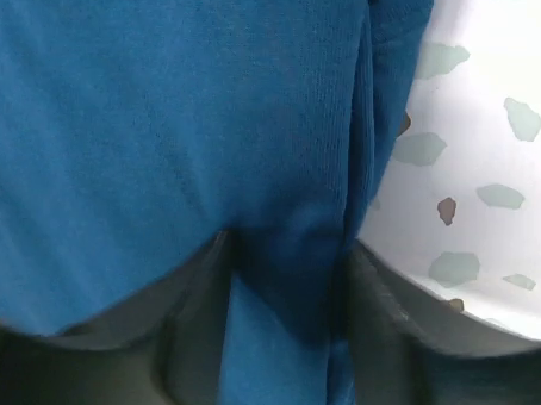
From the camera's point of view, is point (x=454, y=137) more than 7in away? No
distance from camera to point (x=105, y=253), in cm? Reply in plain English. Point (x=105, y=253) is at a depth of 16.6cm.
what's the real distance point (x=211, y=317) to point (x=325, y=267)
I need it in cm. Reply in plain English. The segment joining point (x=211, y=317) and point (x=325, y=267) has a length of 3.5cm.
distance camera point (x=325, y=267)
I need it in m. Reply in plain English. From where the picture was taken, point (x=325, y=267) is about 0.126m away.
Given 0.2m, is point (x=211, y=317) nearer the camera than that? Yes
